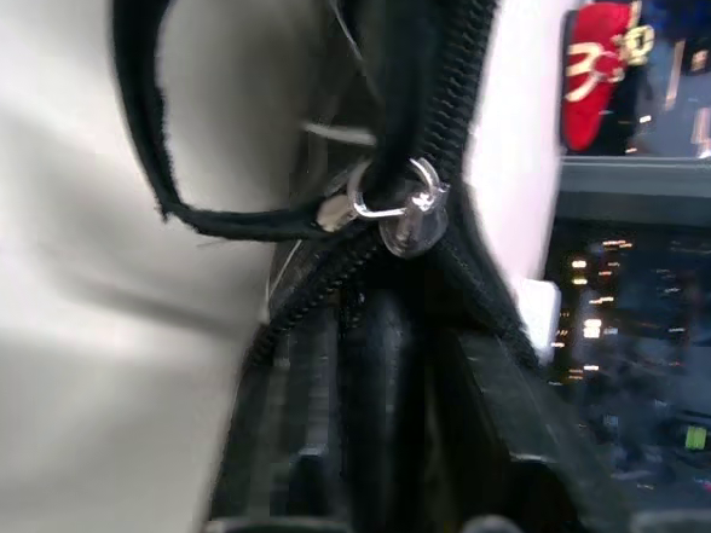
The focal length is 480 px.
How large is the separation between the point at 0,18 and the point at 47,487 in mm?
90

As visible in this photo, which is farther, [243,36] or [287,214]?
[243,36]

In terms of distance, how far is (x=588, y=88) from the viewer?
588 millimetres

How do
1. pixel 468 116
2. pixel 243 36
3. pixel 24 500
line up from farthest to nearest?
pixel 243 36, pixel 24 500, pixel 468 116

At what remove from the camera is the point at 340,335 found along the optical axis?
73 millimetres

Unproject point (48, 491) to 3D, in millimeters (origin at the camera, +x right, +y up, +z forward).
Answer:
(-63, -46, 95)

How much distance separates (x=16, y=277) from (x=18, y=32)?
44 mm

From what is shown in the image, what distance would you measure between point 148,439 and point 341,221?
81 millimetres

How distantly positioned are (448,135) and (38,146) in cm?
7.6

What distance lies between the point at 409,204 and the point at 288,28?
0.096 meters

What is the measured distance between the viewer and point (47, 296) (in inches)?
3.59

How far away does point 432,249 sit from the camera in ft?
0.226

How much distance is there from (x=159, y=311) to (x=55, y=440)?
3.4cm

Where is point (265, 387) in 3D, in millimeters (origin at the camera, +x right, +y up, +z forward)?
(-12, -16, 62)

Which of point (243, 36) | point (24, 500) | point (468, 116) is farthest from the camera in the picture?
point (243, 36)

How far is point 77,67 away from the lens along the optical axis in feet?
0.297

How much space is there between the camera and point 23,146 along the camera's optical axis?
0.085 m

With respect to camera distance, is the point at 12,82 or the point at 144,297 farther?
the point at 144,297

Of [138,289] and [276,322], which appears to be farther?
[138,289]

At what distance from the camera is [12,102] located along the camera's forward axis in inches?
3.27

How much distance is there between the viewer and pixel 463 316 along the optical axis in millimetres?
72

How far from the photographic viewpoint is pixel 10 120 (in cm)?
8.3

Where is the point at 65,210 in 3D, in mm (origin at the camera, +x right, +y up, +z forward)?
(-58, 11, 93)
